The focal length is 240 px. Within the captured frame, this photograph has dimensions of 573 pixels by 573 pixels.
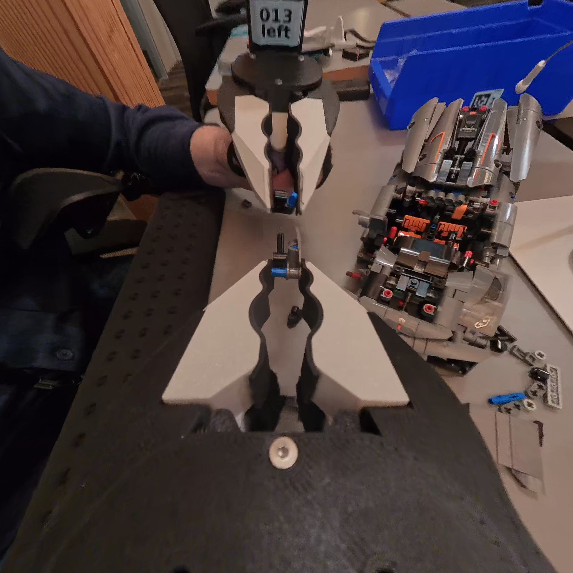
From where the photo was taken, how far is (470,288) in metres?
0.18

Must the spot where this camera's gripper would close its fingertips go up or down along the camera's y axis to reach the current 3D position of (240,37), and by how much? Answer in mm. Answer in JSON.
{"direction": "up", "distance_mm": 861}

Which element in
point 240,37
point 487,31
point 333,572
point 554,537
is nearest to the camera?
point 333,572

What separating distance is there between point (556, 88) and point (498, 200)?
327 millimetres

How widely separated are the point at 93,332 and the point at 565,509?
0.43 metres

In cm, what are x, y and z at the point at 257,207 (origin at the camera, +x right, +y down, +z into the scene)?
(-4.3, -11.4, 34.8)

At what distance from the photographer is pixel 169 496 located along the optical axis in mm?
43

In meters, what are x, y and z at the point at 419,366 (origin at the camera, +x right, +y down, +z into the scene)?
(0.040, 0.024, 0.073)

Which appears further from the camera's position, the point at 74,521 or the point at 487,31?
the point at 487,31

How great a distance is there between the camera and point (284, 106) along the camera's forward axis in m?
0.20

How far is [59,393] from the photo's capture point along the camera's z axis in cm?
24.7

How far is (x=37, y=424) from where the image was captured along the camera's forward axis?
9.42 inches

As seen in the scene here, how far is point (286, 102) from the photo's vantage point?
194mm

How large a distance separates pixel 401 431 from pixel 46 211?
12.31 inches

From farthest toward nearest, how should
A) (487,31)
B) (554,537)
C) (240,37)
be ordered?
1. (240,37)
2. (487,31)
3. (554,537)

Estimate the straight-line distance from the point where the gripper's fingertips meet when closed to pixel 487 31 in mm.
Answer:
668

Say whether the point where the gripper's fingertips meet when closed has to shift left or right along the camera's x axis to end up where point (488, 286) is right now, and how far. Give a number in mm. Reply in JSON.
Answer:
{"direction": "right", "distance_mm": 155}

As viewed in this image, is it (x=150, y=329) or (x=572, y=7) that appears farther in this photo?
(x=572, y=7)

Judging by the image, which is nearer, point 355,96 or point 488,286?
point 488,286

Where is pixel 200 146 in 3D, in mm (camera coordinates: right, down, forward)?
(-106, -172, 296)

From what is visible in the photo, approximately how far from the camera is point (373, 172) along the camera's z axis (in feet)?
1.19

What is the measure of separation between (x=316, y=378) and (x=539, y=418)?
212mm

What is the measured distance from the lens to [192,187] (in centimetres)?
35.0

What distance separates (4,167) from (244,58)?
26.6 centimetres

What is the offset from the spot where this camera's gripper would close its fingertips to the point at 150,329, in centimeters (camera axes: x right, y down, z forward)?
(-13.0, 5.6, 7.6)

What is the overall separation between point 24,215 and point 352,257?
0.34 meters

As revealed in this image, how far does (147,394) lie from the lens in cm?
6.4
